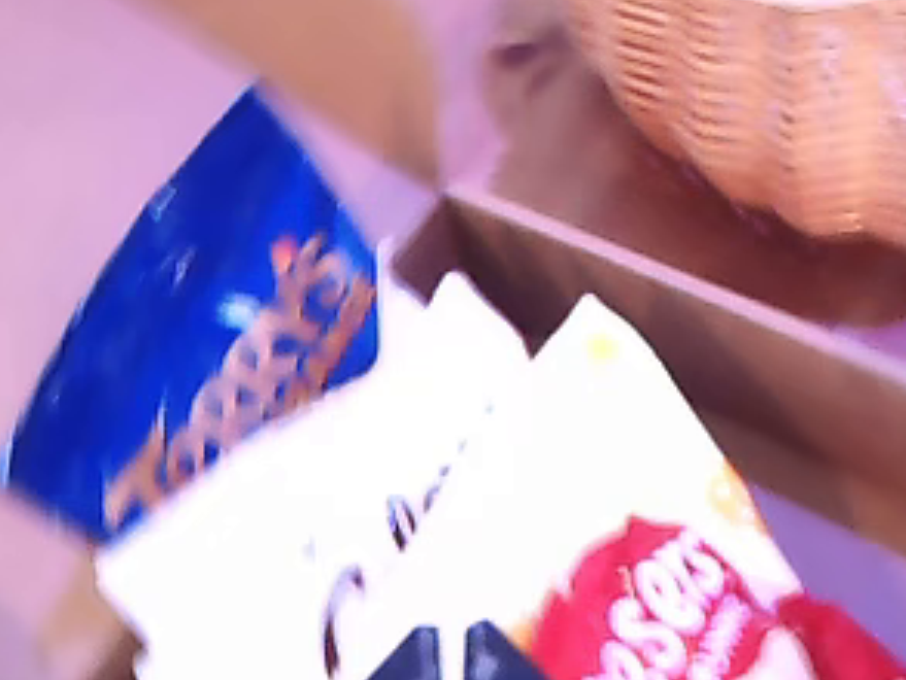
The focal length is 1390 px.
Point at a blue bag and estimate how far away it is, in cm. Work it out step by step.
Location: (230, 313)
Endpoints: (56, 515), (335, 196)
Apparent size = sqrt((335 - 56)^2 + (515 - 196)^2) = 424 px
Physical size ≈ 10.5 cm
Distance = focal length * physical size / apparent size = 1390 * 10.5 / 424 = 34.4 cm
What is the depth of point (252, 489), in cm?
33.3
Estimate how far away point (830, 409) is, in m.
0.375
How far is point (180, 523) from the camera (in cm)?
33.7
